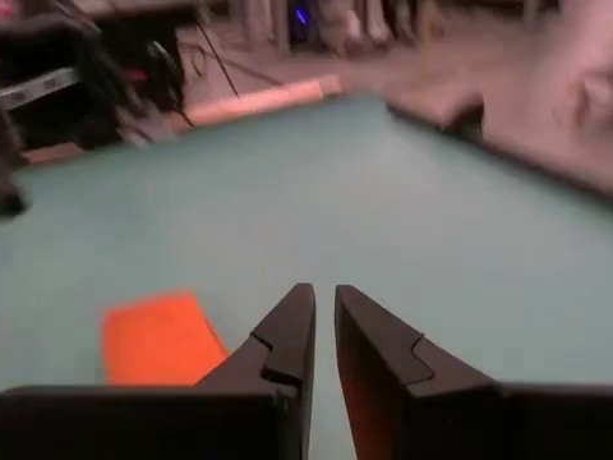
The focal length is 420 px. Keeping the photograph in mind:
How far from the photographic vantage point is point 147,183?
0.470 m

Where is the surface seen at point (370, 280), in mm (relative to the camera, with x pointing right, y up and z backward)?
(49, -39, -318)

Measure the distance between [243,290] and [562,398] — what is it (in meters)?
0.295

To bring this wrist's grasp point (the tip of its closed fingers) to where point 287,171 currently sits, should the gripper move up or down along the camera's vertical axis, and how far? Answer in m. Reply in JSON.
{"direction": "up", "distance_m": 0.085}

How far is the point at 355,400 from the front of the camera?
0.086 meters

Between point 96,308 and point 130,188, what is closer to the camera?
point 96,308

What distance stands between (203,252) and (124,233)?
96 millimetres

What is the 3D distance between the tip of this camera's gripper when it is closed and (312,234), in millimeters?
260

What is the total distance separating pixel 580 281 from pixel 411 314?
12.9 cm

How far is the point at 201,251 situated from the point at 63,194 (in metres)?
0.225

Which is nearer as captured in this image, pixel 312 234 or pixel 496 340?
pixel 496 340

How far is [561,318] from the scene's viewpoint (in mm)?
278

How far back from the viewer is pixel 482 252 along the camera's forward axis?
0.334m

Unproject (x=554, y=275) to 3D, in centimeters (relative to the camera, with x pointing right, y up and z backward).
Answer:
(18.3, -3.4, -31.2)

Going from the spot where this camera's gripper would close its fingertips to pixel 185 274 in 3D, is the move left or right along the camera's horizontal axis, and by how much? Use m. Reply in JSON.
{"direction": "left", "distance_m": 0.106}

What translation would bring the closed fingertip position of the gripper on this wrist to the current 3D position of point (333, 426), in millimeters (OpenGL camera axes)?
(11, -91, -120)

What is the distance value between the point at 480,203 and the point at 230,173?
26.9 cm

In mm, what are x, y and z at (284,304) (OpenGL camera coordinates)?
(-5, -17, -91)

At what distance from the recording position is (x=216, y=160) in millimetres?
505

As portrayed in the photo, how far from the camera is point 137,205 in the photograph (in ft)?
1.419

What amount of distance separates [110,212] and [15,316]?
0.477 ft

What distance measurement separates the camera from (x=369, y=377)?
3.01 inches

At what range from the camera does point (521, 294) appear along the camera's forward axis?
296mm

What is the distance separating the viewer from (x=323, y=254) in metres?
0.346
